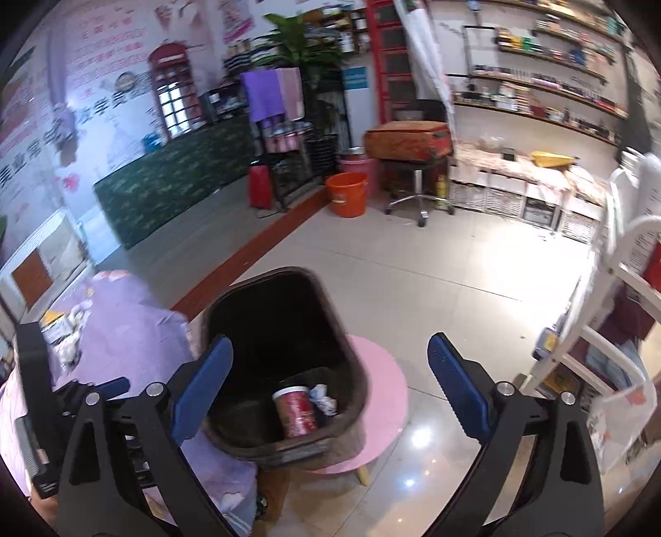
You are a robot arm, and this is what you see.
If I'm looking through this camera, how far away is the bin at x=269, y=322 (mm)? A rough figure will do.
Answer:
470
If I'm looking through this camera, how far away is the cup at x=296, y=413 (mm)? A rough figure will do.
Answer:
430
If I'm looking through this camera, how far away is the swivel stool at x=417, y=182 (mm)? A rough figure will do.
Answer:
1603
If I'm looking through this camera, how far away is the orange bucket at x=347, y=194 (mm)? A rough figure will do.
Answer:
1658
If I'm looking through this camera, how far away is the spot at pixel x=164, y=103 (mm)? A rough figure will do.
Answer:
1930
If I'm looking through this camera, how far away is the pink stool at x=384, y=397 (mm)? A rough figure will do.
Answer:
497
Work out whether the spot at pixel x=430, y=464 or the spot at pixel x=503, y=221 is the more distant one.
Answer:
spot at pixel x=503, y=221
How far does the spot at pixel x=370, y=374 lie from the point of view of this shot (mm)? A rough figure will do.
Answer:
546
